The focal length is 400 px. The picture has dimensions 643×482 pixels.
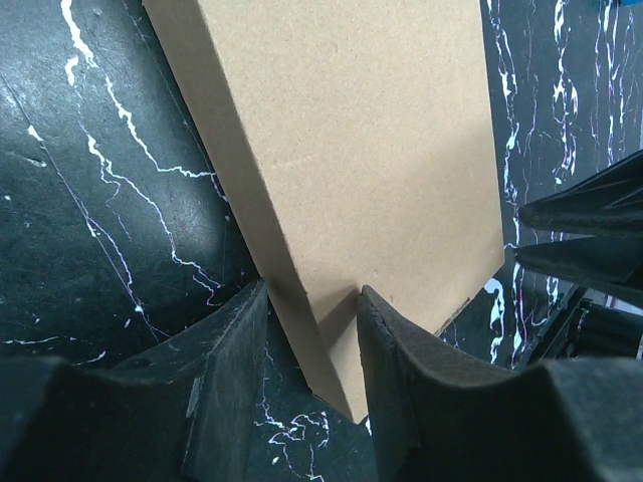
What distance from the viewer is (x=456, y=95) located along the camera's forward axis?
0.167 m

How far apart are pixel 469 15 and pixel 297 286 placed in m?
0.135

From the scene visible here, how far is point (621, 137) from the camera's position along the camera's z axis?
0.439 m

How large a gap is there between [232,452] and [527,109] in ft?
0.973

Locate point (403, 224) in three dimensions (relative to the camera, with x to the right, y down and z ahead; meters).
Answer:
(0.036, -0.008, 0.159)

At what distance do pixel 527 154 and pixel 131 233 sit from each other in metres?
0.285

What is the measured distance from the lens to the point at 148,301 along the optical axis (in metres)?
0.131

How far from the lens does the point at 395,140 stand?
0.148 metres

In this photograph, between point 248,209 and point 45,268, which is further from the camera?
point 248,209

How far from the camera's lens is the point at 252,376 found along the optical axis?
0.118 m

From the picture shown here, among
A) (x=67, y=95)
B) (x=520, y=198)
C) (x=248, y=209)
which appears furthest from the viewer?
(x=520, y=198)

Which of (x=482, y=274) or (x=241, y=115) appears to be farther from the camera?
(x=482, y=274)

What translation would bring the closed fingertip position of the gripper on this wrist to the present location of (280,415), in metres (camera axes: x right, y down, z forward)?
(-0.013, 0.059, 0.028)

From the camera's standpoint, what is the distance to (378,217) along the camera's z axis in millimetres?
149

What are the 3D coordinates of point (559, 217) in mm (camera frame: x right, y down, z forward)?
(125, -13, 199)

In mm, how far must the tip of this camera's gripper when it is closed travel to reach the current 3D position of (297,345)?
30

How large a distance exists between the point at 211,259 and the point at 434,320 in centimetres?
10.8

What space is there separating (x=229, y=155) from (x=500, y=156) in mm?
214

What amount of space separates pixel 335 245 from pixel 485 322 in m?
0.209

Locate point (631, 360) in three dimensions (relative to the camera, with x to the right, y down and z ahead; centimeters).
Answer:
(2.8, 1.0, 3.4)

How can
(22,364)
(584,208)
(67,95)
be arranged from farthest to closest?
(584,208), (67,95), (22,364)

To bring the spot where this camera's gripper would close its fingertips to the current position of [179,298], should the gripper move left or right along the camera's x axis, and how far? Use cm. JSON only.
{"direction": "left", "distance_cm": 4.5}

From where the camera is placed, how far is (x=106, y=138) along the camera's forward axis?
0.115m

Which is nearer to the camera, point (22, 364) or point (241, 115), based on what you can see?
point (22, 364)

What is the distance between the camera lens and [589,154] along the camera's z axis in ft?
1.252

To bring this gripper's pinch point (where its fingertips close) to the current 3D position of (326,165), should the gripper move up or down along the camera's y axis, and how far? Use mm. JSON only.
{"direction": "up", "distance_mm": 44}

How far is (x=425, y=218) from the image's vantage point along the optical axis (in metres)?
0.168
